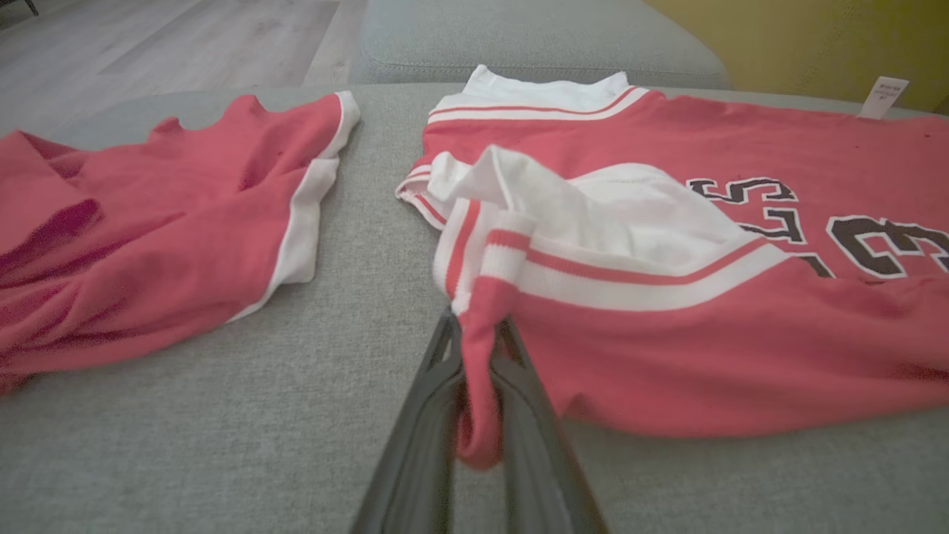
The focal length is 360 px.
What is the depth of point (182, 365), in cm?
12.8
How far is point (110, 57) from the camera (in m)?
1.254
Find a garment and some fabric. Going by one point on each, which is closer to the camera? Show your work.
Garment: pixel (159, 231), depth ≈ 12.3 cm
Fabric: pixel (542, 39), depth ≈ 47.3 cm
Depths: 12.3 < 47.3
Answer: garment
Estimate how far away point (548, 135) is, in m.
0.224
